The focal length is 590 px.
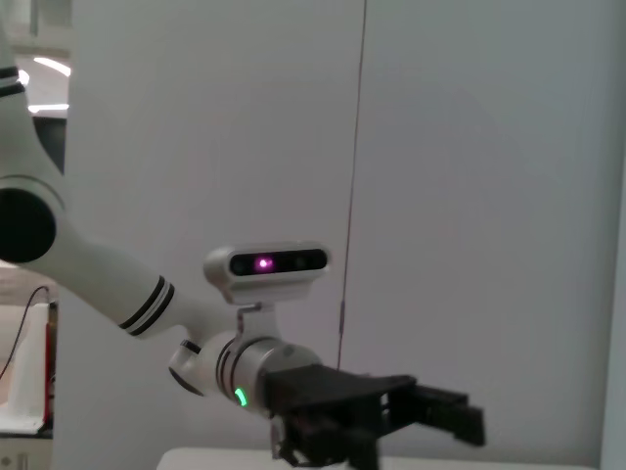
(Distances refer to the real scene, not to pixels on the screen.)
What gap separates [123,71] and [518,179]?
1.631 feet

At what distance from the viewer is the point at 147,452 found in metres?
0.736

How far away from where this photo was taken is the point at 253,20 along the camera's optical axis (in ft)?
2.307

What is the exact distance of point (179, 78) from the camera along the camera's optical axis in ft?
2.301

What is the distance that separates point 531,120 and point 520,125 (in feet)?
0.049

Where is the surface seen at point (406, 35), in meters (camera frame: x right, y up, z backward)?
(0.105, 0.243, -0.720)

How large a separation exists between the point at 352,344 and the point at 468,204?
22.9 centimetres

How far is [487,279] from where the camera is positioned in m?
0.759

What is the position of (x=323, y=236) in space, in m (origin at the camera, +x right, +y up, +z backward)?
(0.004, 0.000, -0.730)

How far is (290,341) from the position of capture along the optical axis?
0.739 meters

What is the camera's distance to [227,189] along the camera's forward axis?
28.17 inches

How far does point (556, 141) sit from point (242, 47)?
0.405 meters

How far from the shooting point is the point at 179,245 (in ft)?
2.347

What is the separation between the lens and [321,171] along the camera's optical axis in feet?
2.376

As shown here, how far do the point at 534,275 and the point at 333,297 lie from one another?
26.1cm

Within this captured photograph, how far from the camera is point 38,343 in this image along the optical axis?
5.915 ft

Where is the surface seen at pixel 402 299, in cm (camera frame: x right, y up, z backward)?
(10.5, -7.9, -74.9)

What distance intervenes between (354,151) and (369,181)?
0.136 ft
